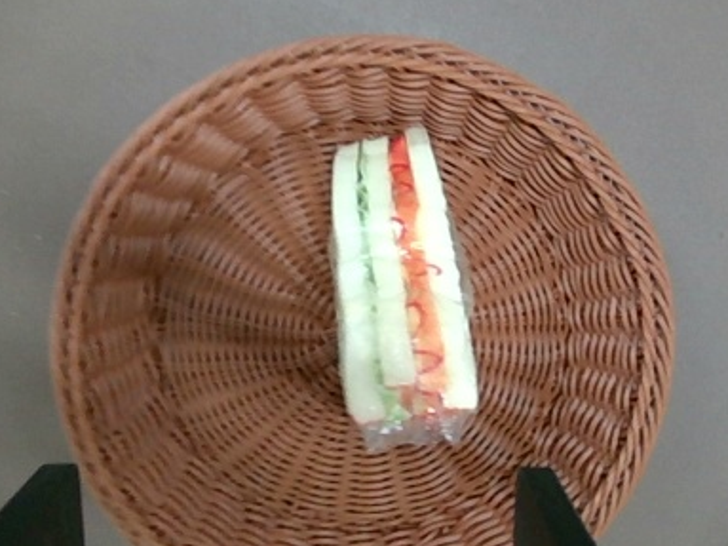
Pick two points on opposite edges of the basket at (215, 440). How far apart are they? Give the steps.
Physical size ≈ 29.2 cm
Edge pixels: (121, 531), (599, 142)
Size in pixels = √((599 - 121)² + (531 - 142)²) = 616 px
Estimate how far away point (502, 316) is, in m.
0.384
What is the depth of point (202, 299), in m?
0.385
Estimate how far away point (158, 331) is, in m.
0.389
